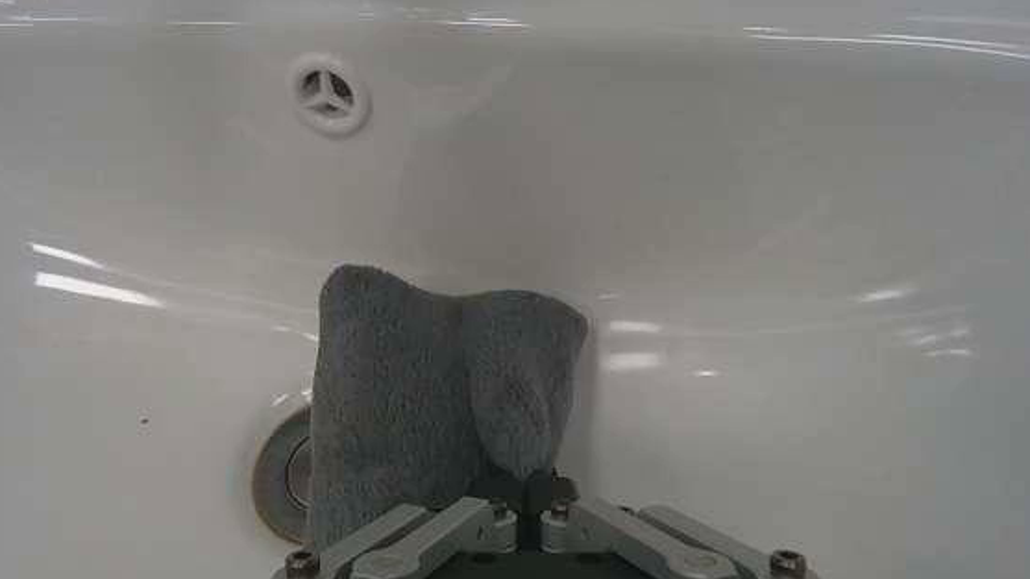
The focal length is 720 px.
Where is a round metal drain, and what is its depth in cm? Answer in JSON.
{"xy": [330, 95], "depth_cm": 24.0}
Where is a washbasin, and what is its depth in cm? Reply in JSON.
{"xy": [757, 115], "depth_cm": 20.7}
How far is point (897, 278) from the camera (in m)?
0.221
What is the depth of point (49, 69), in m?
0.259
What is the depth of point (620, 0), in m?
0.211
